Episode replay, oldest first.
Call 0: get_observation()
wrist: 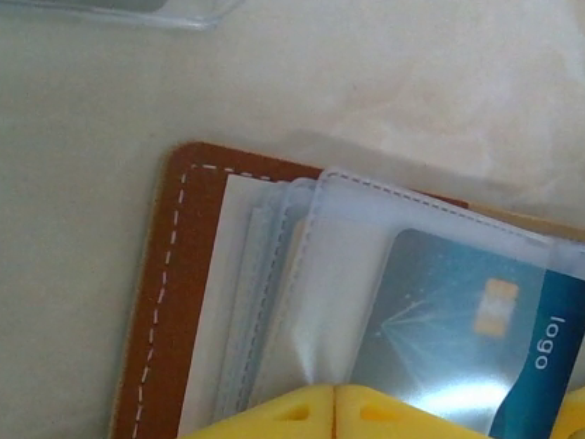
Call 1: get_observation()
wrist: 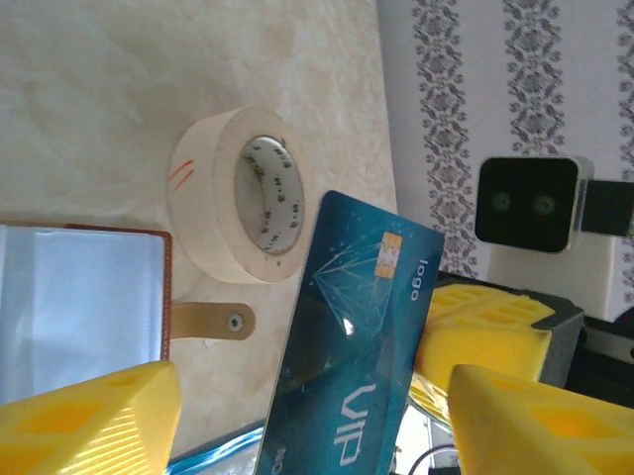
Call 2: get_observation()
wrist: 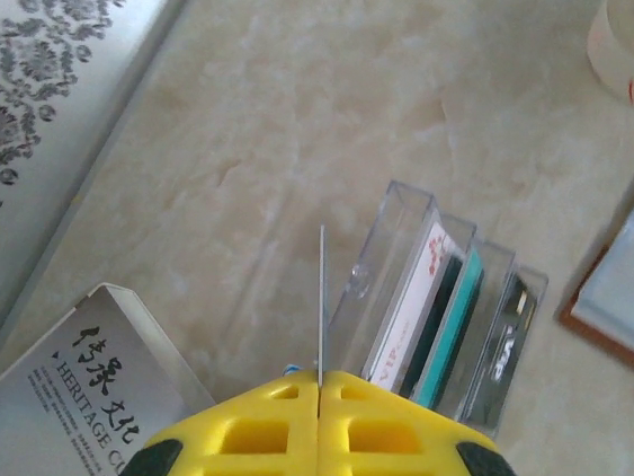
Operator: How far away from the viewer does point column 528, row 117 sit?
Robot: 0.320 m
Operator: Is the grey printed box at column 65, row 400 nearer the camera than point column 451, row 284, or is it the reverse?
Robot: point column 451, row 284
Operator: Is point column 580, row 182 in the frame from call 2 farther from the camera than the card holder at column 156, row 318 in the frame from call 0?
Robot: yes
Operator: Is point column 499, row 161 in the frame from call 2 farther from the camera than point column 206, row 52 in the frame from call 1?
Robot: yes
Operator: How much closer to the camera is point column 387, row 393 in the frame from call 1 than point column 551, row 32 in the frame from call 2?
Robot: 0.231 m
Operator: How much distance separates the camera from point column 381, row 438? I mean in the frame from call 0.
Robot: 0.071 m
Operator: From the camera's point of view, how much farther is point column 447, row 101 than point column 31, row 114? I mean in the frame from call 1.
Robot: 0.458 m
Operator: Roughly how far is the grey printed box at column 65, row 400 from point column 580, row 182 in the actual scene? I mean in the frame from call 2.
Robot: 0.373 m
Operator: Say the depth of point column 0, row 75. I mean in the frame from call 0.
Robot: 0.071 m
